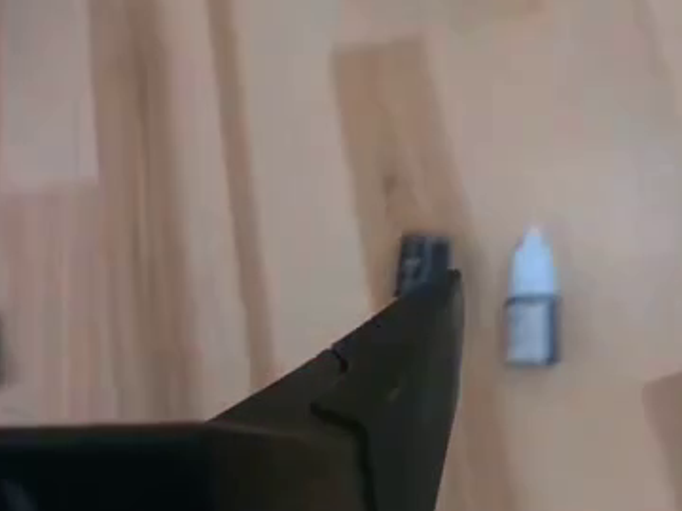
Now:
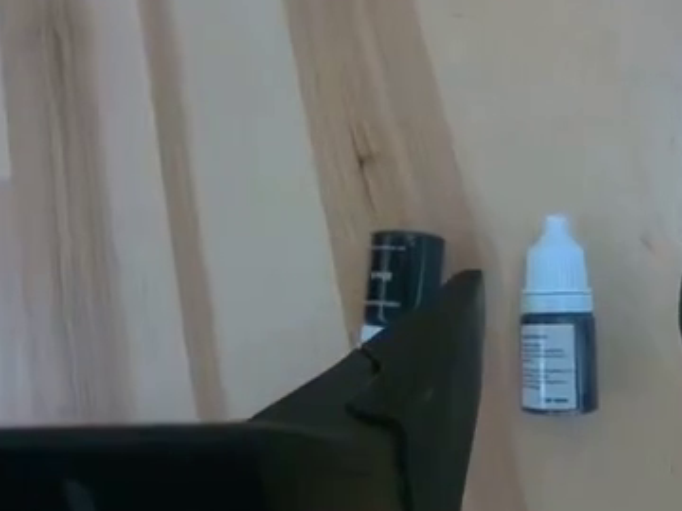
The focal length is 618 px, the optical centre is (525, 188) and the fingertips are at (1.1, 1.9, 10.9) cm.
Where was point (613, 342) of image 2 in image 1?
[575, 315]
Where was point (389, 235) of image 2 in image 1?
[414, 236]
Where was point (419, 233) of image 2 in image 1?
[435, 235]
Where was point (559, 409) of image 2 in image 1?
[533, 363]
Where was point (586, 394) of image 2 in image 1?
[553, 352]
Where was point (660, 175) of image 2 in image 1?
[607, 203]
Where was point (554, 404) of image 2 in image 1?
[528, 359]
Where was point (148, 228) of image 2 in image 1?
[214, 226]
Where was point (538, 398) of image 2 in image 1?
[517, 356]
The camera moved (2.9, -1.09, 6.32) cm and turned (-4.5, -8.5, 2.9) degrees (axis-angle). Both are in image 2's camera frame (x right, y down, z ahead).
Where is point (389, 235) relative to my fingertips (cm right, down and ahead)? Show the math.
Same point in image 1: (414, 236)
Lens distortion: small
Corrected for the turn = (414, 236) rotated by (4.5, 8.5, -2.9) degrees = (508, 190)
Parallax in x = 508 - 389 = 119 px
Pixels from centre = 508 - 525 = -17 px
Depth = (focal length · move right - pixels from centre · move ahead) / parallax = (618 · 2.9 - (-17) · 6.32) / 119 = (1792.2 - (-107.44)) / 119 = 1899.64 / 119 = 16.0 cm
Right of the camera = (x - centre x) · depth / focal length = (389 - 525) · 16.0 / 618 = -3.5 cm
Down from the camera = (y - centre y) · depth / focal length = (235 - 188) · 16.0 / 618 = 1.2 cm
Offset = (right, down, depth) - fingertips = (-3.5, 1.2, 16.0) - (1.1, 1.9, 10.9) = (-4.6, -0.7, 5.1) cm
Would the fingertips close on that exact spot? no
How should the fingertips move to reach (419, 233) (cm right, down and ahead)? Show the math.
Same point in image 1: (435, 235)
Lens distortion: small
Corrected for the turn = (435, 235) rotated by (4.5, 8.5, -2.9) degrees = (529, 188)
Parallax in x = 529 - 419 = 110 px
Pixels from centre = 529 - 525 = 4 px
Depth = (focal length · move right - pixels from centre · move ahead) / parallax = (618 · 2.9 - 4 · 6.32) / 110 = (1792.2 - 25.28) / 110 = 1766.92 / 110 = 16.1 cm
Right of the camera = (x - centre x) · depth / focal length = (419 - 525) · 16.1 / 618 = -2.8 cm
Down from the camera = (y - centre y) · depth / focal length = (233 - 188) · 16.1 / 618 = 1.2 cm
Offset = (right, down, depth) - fingertips = (-2.8, 1.2, 16.1) - (1.1, 1.9, 10.9) = (-3.9, -0.7, 5.2) cm
Would the fingertips close on that exact spot? no
